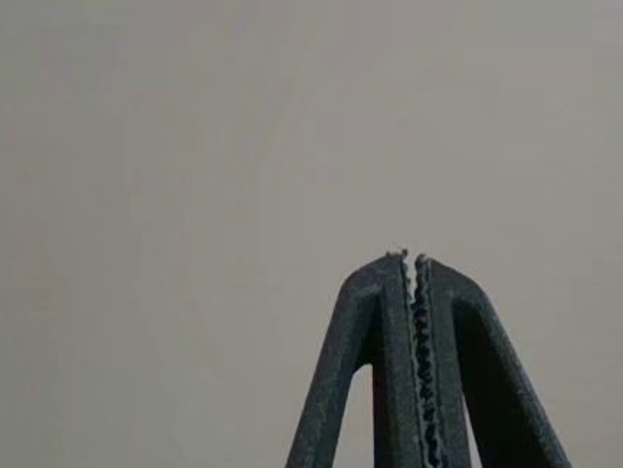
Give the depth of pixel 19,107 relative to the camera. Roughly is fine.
61 centimetres

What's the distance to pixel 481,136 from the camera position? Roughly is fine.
62 centimetres

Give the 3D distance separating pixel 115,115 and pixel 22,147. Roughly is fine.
7 centimetres

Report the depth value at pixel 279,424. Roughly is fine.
79 centimetres

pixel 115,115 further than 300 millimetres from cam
yes

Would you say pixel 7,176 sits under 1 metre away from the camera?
yes

